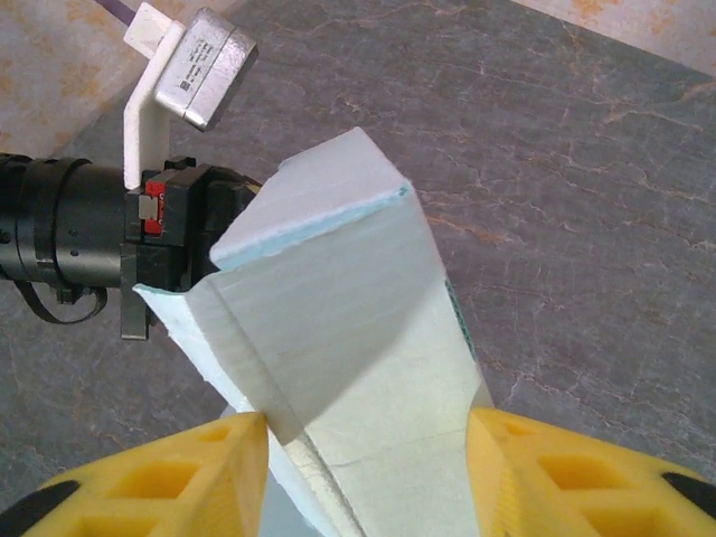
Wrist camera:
estimated 3D distance, the card @ (369, 336) to the white bracket @ (147, 121): 6 inches.
the spot at pixel (33, 126) to the spot at pixel (693, 176) dist: 29 inches.
dist the spot at pixel (392, 368) to the spot at pixel (337, 17): 23 inches.
the spot at pixel (392, 368) distance to camera: 3 inches.
the spot at pixel (608, 423) distance from the spot at pixel (426, 307): 11 inches.
farther from lens, the white bracket @ (147, 121) or the card @ (369, 336): The white bracket.
lens-to-spot at pixel (337, 17) distance: 22 inches.
